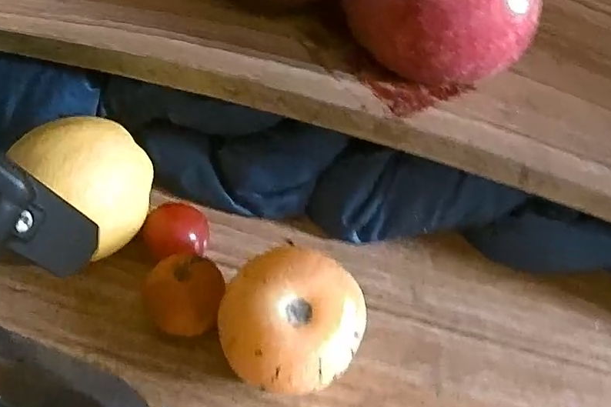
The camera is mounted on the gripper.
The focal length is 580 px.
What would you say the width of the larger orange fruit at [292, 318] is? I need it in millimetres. Around 45 mm
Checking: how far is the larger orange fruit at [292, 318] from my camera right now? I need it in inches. Around 6.8 in
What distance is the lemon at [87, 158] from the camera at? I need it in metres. Around 0.175 m
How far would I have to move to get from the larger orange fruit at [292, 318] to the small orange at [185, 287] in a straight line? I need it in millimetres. Around 42 mm
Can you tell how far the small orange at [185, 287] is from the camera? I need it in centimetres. Around 18.8 cm
